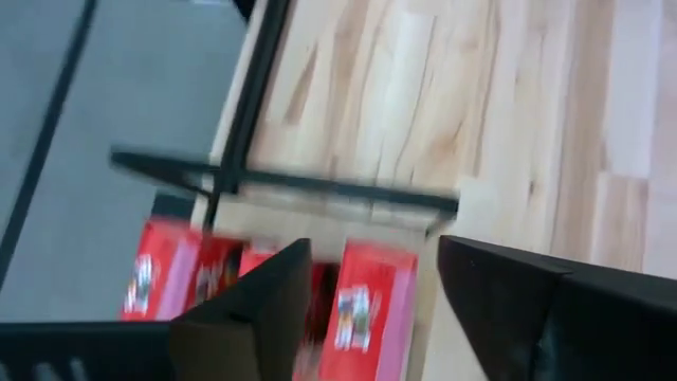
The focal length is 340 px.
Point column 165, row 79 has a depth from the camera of 1.4m.
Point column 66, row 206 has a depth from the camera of 1.4m.
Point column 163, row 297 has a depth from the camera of 0.2m.
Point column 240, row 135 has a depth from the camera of 0.4m.
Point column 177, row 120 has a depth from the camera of 1.4m.
